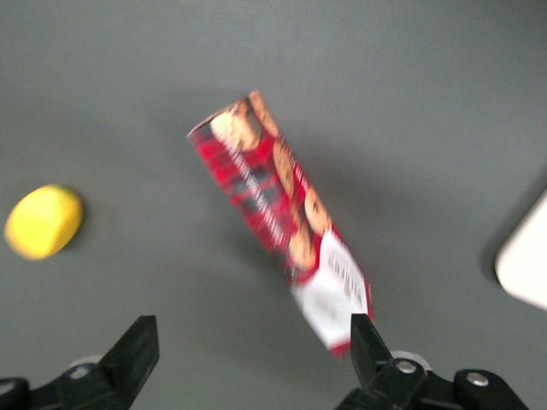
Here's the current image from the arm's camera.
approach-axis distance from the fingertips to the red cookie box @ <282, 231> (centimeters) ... 8.9
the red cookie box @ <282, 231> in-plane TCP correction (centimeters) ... right 1.8 and up 2.2
